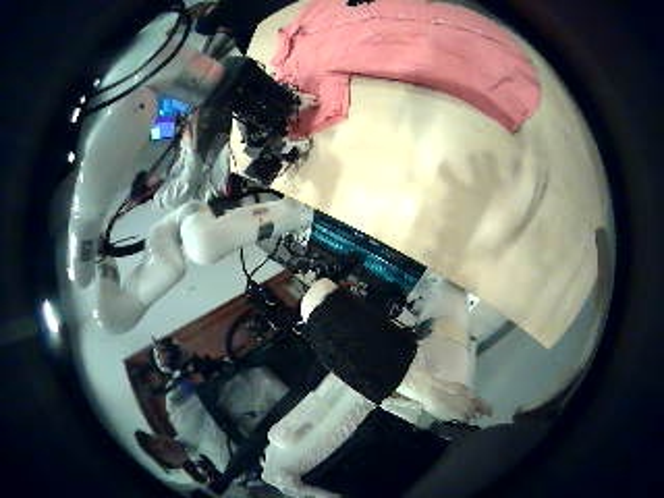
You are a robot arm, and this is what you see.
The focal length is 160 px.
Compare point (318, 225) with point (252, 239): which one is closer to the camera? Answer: point (252, 239)
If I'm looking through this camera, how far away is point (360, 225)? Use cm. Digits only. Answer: 31.6
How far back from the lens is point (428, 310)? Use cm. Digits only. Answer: 21.3
